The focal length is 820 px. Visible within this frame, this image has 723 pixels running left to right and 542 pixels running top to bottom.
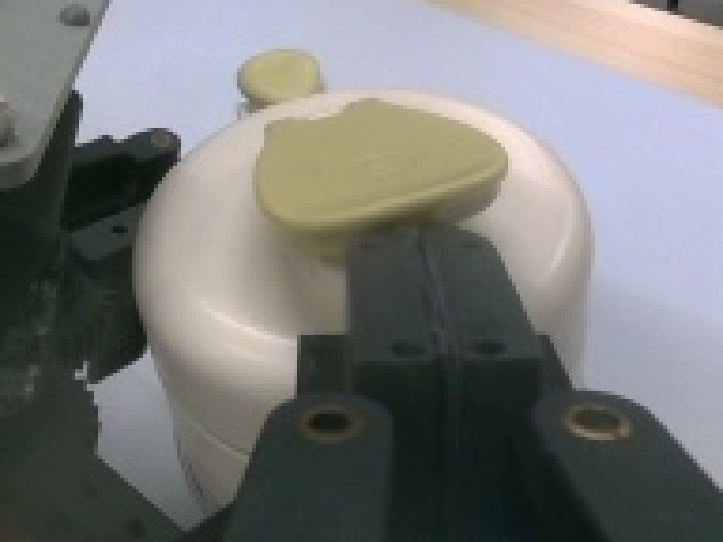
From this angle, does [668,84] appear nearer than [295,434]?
No

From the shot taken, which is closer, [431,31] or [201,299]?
[201,299]

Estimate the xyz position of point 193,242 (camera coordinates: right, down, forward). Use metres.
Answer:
(-0.024, -0.004, 0.117)

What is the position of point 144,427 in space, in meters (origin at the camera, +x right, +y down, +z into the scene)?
(-0.066, 0.047, 0.250)

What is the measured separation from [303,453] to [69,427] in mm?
85

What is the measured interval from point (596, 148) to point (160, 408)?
197 millimetres

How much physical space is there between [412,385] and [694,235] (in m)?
0.242

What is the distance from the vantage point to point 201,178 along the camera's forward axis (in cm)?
13.3

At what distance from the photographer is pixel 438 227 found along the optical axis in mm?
102

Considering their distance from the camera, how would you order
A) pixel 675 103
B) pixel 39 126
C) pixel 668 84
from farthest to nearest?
1. pixel 668 84
2. pixel 675 103
3. pixel 39 126

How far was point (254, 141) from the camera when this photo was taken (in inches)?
5.67

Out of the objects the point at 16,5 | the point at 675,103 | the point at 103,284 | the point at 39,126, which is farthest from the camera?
the point at 675,103

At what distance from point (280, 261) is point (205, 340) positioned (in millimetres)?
15

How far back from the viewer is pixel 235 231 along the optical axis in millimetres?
116

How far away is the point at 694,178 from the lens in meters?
0.313

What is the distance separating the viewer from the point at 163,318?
119 millimetres

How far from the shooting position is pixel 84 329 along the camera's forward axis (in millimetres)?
156

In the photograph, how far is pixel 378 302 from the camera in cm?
8.6

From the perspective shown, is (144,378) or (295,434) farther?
(144,378)

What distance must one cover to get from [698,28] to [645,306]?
0.768 ft

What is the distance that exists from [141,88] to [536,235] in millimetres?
319

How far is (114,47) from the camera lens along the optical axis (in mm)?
423

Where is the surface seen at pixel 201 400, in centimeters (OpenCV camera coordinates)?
(-2.1, 1.7, 11.0)
